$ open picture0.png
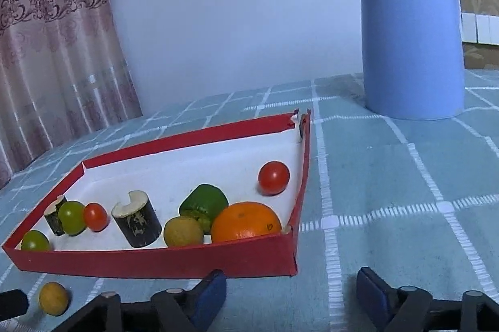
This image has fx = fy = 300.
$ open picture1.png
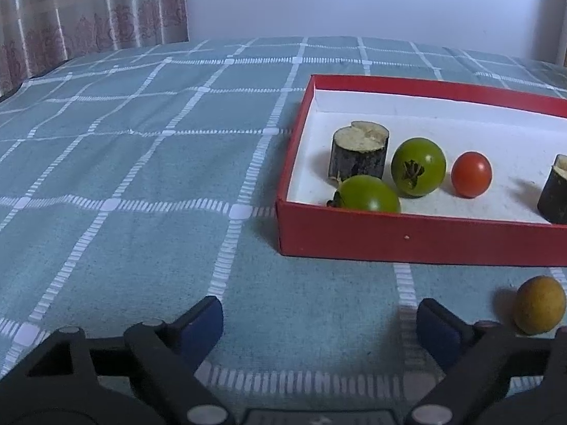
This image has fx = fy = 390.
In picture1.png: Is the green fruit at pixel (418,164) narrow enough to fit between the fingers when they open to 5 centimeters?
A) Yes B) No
A
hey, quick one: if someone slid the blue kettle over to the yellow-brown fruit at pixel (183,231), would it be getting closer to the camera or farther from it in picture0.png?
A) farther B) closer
B
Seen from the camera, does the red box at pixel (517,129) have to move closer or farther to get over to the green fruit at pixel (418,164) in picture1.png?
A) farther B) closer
B
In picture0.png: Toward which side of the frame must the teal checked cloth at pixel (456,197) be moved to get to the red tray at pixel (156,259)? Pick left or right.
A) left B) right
A
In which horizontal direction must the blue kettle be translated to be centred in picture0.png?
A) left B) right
A
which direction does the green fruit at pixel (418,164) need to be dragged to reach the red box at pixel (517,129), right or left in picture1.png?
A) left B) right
B
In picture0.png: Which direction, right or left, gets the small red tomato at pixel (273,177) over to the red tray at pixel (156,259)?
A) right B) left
B
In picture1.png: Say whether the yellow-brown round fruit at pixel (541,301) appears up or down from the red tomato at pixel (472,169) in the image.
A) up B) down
B
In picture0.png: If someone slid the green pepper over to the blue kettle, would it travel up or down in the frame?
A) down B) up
B
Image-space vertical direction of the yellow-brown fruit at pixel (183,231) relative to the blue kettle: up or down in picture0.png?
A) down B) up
A
